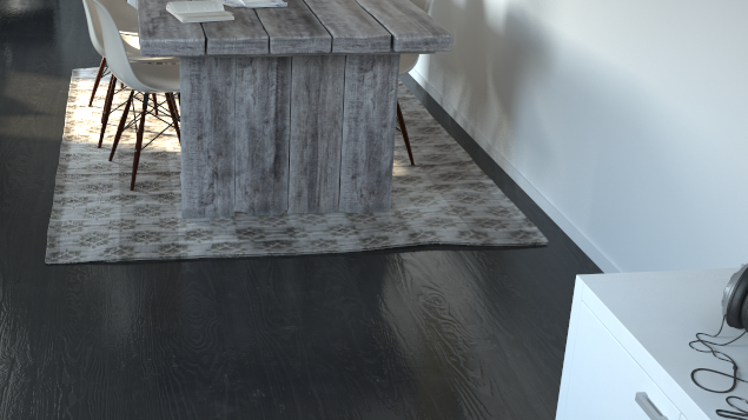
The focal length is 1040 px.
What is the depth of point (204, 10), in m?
3.992
